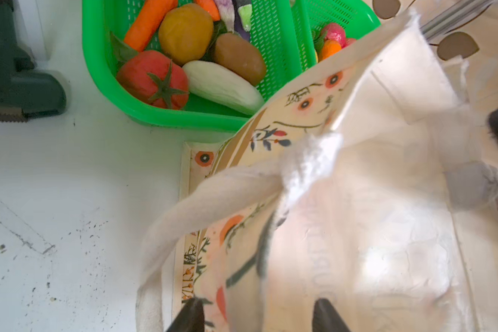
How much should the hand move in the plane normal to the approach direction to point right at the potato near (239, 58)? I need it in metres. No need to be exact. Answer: Left 0.03 metres; up 0.06 metres
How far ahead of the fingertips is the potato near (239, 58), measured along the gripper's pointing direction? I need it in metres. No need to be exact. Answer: 0.33 metres
